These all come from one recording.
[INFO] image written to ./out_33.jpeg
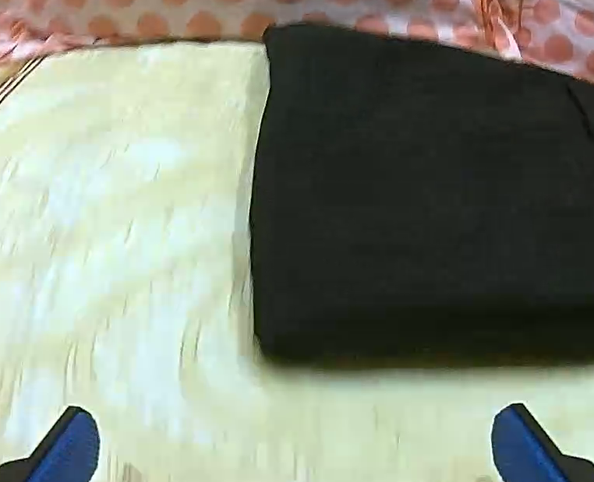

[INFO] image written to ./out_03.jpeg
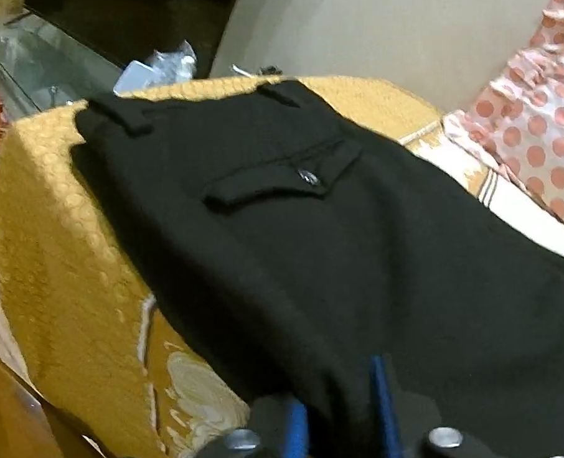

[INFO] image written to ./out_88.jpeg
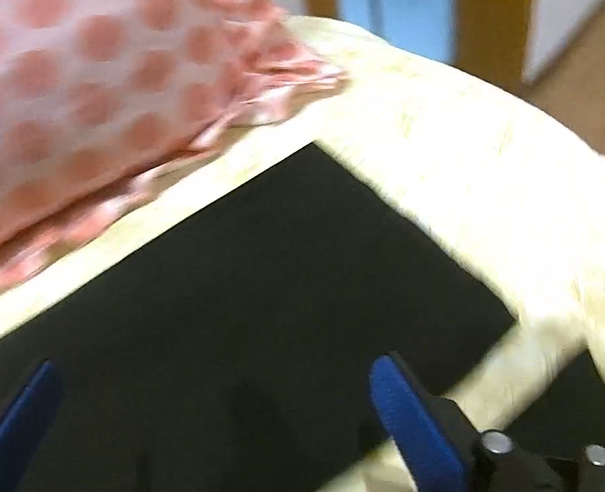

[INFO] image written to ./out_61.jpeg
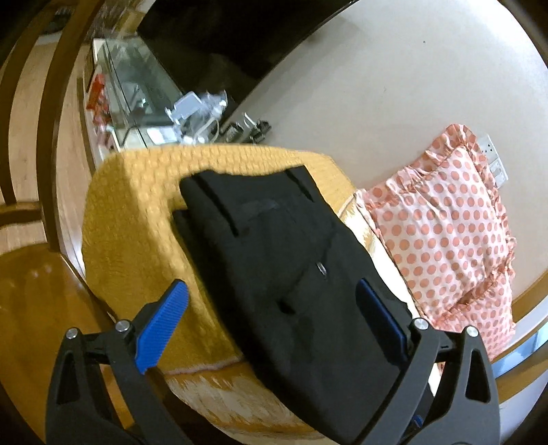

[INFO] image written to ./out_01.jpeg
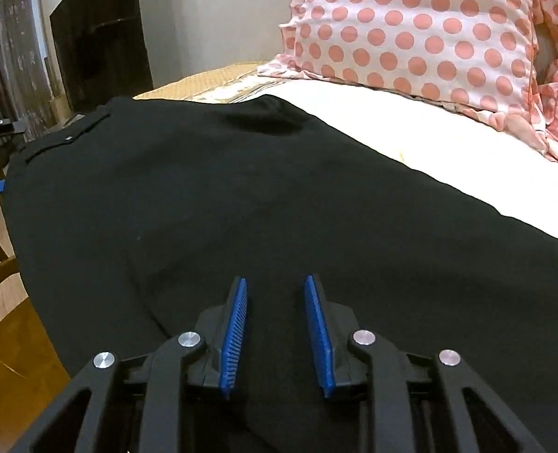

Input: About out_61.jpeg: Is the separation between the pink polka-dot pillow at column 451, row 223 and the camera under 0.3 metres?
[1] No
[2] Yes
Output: [1] No
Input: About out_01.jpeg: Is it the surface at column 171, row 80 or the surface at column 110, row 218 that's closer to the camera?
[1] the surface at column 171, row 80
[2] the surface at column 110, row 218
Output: [2] the surface at column 110, row 218
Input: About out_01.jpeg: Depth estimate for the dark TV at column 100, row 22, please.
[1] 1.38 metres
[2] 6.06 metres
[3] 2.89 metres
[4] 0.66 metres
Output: [4] 0.66 metres
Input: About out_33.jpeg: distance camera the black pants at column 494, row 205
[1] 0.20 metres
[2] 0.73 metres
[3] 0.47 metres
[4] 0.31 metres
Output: [1] 0.20 metres
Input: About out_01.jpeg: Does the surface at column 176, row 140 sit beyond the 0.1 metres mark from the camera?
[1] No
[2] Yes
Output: [2] Yes
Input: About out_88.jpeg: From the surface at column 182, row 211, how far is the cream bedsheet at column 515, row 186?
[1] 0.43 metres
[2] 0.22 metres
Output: [2] 0.22 metres
